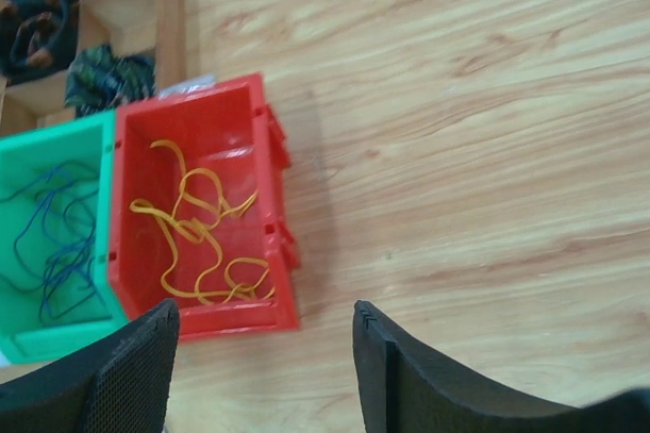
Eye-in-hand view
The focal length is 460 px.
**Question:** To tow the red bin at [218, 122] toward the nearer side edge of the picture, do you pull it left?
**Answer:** yes

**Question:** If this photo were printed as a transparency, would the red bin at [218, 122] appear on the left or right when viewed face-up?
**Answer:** left

